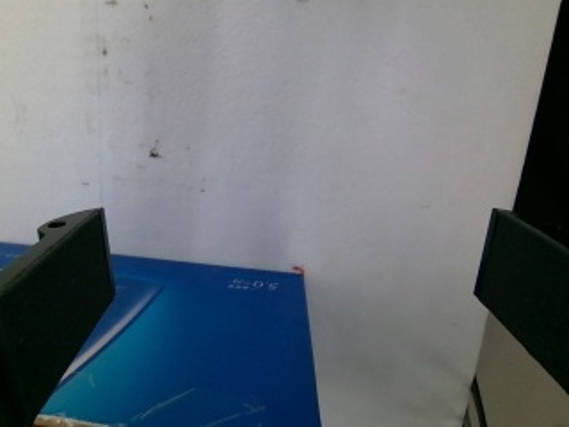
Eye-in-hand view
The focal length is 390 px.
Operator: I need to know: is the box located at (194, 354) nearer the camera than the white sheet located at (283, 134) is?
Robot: Yes
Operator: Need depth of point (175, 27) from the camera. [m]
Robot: It's roughly 0.252 m from the lens.
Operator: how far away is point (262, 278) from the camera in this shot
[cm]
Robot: 27.3 cm from the camera.
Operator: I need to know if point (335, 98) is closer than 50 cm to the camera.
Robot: Yes
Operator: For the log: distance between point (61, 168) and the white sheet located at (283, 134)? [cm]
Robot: Straight line: 16.4 cm.
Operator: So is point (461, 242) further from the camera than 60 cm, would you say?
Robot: No
